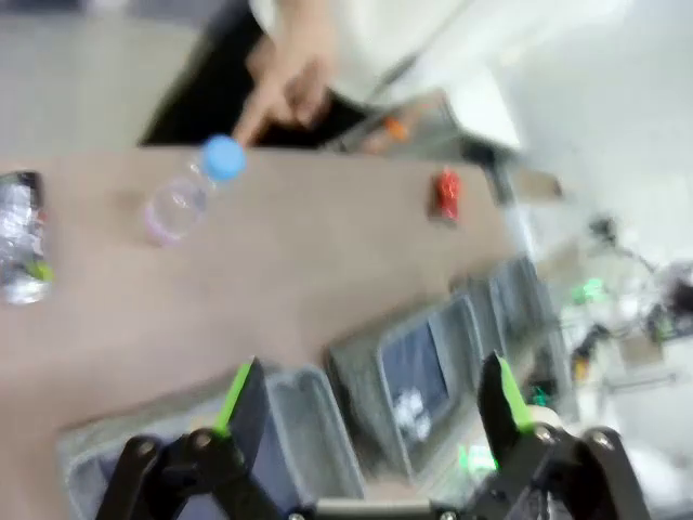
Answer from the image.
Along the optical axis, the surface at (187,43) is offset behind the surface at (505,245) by 439mm.
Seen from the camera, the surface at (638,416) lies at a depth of 2777mm.
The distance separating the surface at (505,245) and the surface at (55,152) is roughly 1450mm.
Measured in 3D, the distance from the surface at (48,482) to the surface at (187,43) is 1798mm.
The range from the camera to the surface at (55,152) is 1003mm.
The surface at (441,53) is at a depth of 512mm.
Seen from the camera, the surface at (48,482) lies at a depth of 237mm.
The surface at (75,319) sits 301mm from the camera.
